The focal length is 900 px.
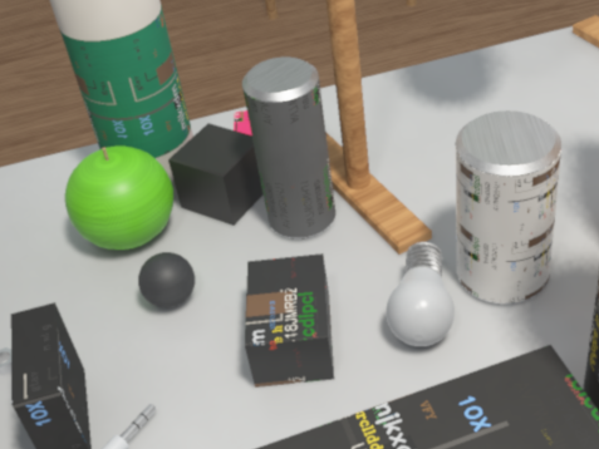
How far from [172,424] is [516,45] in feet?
1.658

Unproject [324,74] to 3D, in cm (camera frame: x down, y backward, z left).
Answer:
(-37.0, -220.4, -6.2)

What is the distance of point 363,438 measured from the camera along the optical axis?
1.725 feet

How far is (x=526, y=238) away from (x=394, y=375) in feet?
0.403

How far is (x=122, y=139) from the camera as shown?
70.6 centimetres

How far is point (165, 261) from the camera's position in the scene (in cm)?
62.9

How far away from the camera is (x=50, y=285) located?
0.684 metres

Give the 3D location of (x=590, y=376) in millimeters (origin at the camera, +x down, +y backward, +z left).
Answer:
(90, -521, -172)

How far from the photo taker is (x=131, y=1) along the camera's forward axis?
63.8cm

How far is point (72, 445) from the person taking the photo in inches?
21.68

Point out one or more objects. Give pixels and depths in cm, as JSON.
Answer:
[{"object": "bulb", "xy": [421, 299], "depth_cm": 56.7}, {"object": "ball", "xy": [166, 280], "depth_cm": 62.4}]

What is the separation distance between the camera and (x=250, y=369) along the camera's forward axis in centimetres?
57.4

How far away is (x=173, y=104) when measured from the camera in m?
0.708

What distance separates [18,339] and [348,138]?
0.274 m
